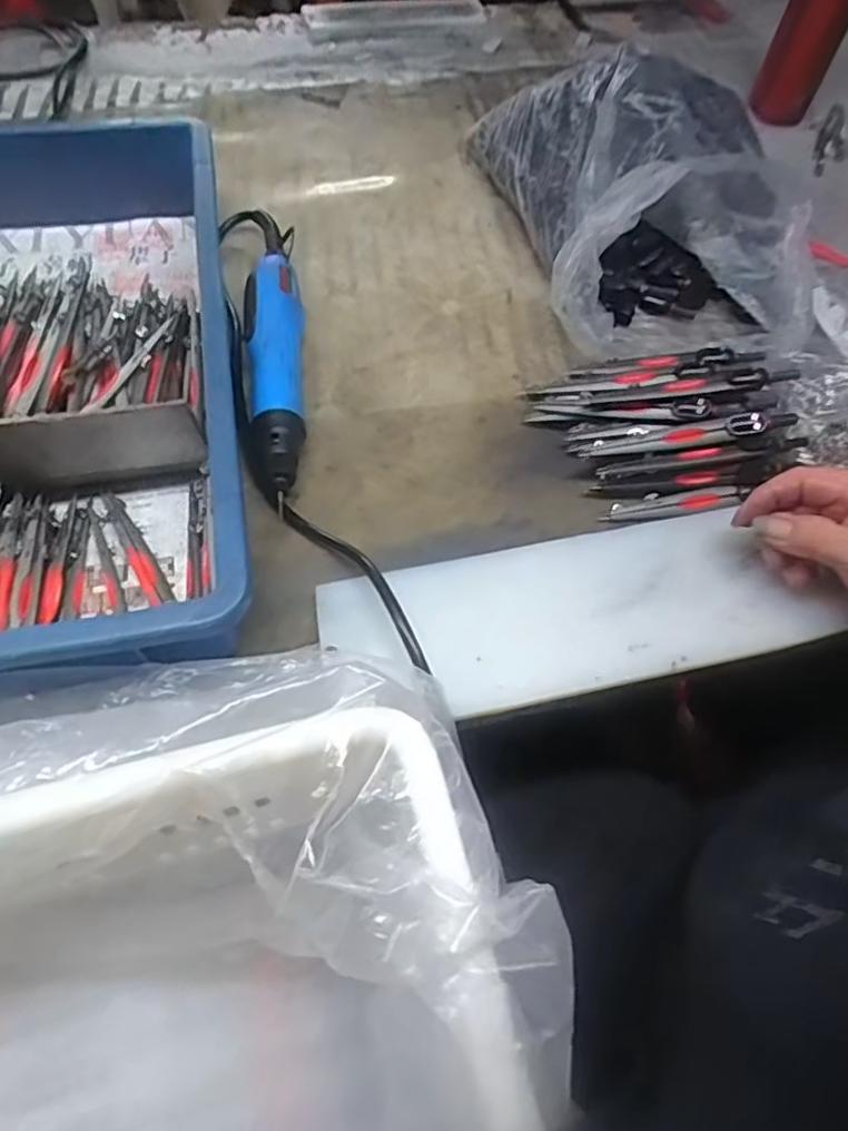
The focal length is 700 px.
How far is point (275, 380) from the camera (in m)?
0.458
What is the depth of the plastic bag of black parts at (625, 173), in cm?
54.8
